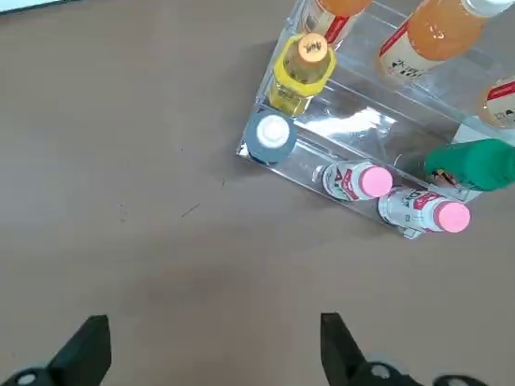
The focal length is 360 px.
Seen from the wrist camera, should the robot steer its gripper right or left to retreat from the green bottle @ [485, 164]?
[A] left
[B] right
=> A
After turning the printed photo 360 degrees, which side of the small yellow bottle @ [305, 65] is the green bottle @ [485, 164] on, right or left?
[A] left
[B] right
=> B
